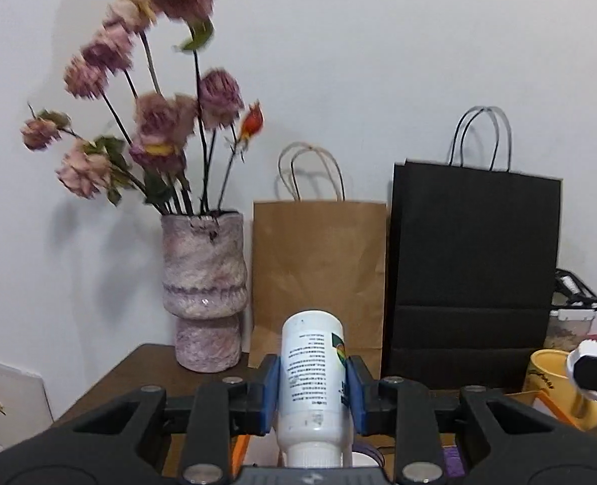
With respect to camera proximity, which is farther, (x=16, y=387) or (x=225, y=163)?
(x=16, y=387)

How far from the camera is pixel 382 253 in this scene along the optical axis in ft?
1.78

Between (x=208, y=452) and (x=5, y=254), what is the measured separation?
3.047 ft

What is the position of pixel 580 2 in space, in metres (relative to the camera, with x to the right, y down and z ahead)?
(0.569, -0.518, 0.487)

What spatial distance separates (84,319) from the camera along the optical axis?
69.1cm

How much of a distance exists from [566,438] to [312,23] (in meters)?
0.66

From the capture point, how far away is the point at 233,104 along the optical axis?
0.41 meters

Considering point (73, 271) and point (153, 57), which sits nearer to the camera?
point (153, 57)

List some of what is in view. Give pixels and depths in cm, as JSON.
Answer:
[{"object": "brown paper bag", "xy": [319, 279], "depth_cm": 55.7}, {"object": "white bottle", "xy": [312, 379], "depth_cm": 13.0}, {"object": "black paper bag", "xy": [472, 279], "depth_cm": 48.8}]

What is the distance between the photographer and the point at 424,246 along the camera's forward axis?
0.49m

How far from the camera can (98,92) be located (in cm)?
46.4

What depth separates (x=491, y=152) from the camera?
0.57 m

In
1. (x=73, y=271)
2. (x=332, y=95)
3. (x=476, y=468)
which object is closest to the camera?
(x=476, y=468)

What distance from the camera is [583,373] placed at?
0.508 feet

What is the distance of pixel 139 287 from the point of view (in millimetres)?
665

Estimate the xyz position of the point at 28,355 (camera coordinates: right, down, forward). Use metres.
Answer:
(-0.682, 0.265, 0.728)

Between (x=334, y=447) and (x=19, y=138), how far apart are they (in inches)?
35.23

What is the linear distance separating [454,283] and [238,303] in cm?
31.5
